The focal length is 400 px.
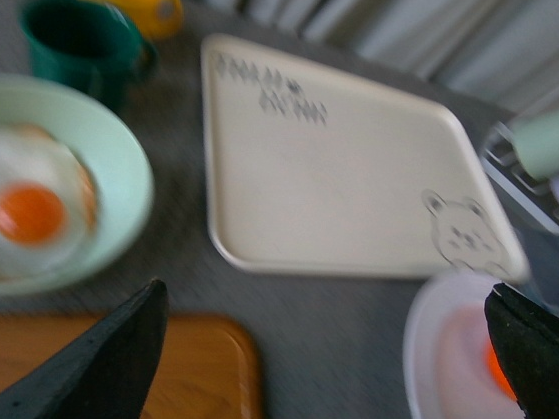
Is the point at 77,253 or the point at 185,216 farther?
the point at 185,216

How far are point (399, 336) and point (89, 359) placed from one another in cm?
30.9

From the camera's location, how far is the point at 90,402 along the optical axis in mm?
68

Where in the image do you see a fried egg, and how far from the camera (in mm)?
(31,210), 233 mm

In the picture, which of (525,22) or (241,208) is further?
(525,22)

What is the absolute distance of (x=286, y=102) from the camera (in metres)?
0.435

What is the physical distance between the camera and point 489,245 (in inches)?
18.27

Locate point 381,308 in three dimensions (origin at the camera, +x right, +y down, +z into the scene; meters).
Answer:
(0.089, 0.086, 0.345)

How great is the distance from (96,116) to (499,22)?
569mm

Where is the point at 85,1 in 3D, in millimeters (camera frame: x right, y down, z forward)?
(-139, -149, 287)

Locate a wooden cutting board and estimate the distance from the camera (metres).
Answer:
[209, 385], 0.240 metres

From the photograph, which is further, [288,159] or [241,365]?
[288,159]

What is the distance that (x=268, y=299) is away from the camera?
0.301m

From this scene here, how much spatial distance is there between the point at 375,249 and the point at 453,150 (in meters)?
0.254

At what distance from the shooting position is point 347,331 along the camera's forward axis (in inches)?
12.52

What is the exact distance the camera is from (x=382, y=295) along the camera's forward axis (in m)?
0.354

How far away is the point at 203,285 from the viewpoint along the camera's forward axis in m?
0.283

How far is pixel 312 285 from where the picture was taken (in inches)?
12.85

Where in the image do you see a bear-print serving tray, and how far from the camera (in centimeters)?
[339, 175], 41.1 centimeters
